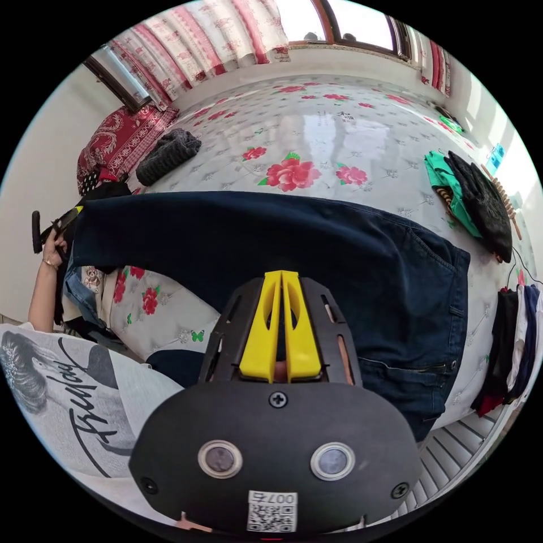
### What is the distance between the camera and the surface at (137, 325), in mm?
It's about 409mm away.

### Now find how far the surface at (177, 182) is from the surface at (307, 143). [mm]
The distance is about 533mm.

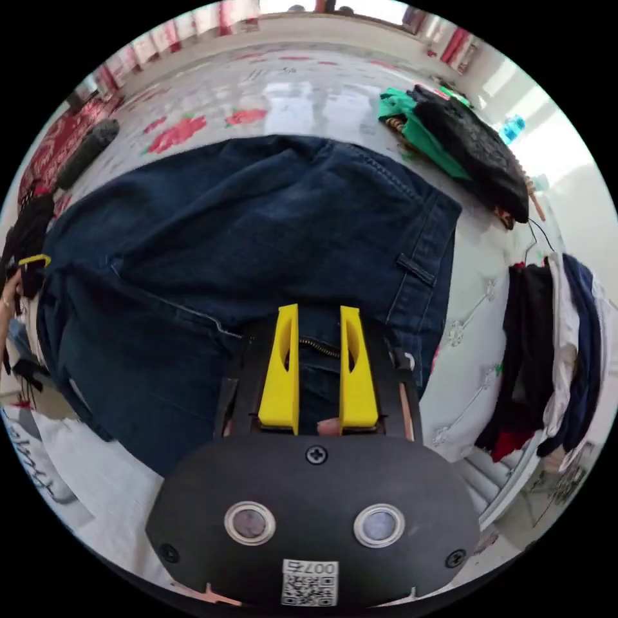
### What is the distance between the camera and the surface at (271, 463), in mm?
It's about 42mm away.

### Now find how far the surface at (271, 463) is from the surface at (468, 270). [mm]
The distance is about 299mm.

